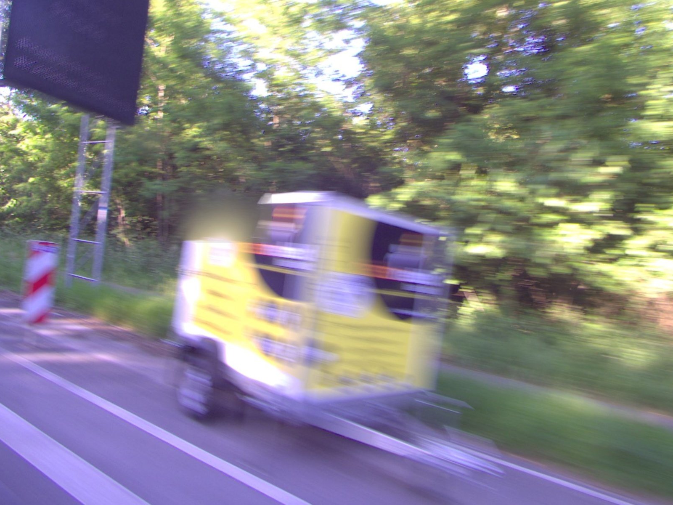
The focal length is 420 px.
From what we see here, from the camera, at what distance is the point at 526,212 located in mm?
8238

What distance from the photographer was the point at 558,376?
23.6 feet

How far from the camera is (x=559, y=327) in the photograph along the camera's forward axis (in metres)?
9.22

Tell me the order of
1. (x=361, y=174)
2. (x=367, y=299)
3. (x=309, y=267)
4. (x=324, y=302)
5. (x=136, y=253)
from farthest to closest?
(x=136, y=253) > (x=361, y=174) > (x=367, y=299) > (x=324, y=302) > (x=309, y=267)

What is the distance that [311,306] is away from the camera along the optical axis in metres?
2.91

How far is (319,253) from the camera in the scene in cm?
287

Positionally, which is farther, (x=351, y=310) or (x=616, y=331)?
(x=616, y=331)

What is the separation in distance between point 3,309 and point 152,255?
7921 millimetres

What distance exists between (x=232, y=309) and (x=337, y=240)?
126 centimetres

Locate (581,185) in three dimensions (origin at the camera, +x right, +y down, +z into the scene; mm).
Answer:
(4626, -1214, 7949)

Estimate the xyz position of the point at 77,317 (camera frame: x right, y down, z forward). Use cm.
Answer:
(-460, 111, 726)

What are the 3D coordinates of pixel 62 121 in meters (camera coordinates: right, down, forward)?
(-9.87, -4.53, 14.91)

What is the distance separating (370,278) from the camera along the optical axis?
128 inches

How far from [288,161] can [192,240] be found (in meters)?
7.32

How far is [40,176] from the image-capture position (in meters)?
19.5

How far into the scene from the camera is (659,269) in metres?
8.43

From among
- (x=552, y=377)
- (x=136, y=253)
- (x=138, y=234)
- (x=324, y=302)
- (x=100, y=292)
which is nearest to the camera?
(x=324, y=302)

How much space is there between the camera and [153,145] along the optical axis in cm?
1327

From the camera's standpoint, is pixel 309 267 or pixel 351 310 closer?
pixel 309 267

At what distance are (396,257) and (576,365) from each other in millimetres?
5858

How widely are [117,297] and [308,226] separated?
19.5ft

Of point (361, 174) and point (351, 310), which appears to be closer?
point (351, 310)

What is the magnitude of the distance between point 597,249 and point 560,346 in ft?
8.90
